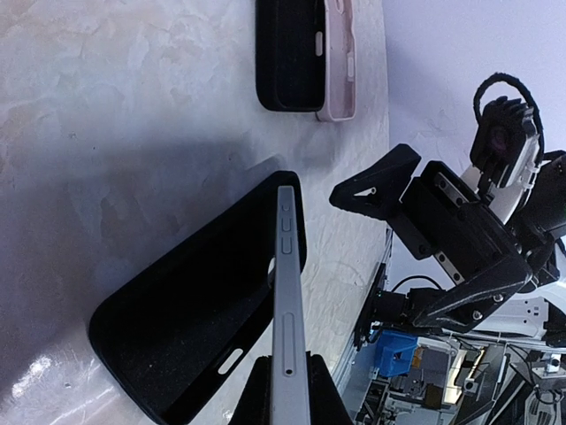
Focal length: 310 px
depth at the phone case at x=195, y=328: 0.134 metres
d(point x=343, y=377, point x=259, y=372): 0.463 metres
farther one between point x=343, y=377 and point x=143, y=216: point x=343, y=377
